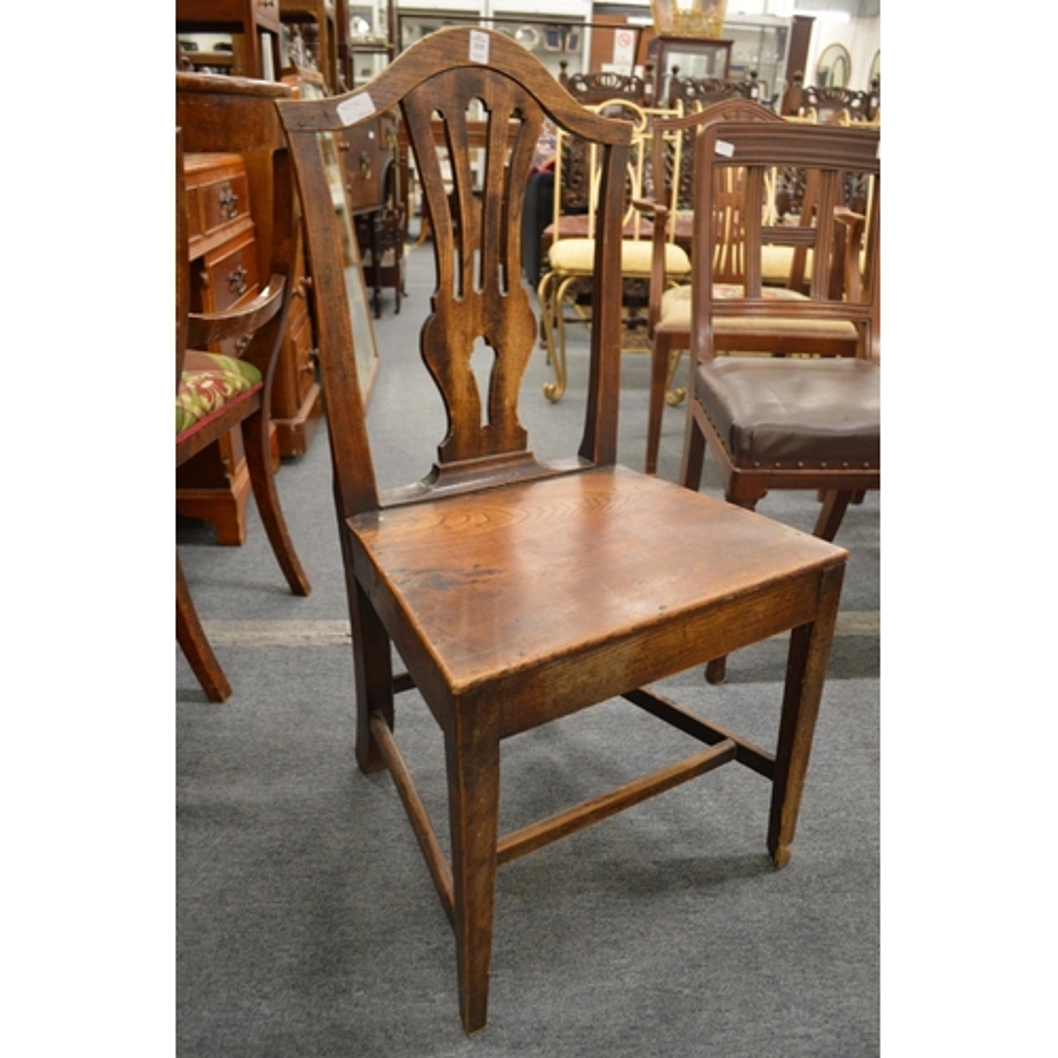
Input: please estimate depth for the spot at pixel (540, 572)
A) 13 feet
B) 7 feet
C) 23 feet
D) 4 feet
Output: D
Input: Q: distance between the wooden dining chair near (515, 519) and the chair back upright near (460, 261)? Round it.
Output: 1 foot
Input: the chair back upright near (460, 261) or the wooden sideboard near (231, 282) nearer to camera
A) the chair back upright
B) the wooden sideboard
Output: A
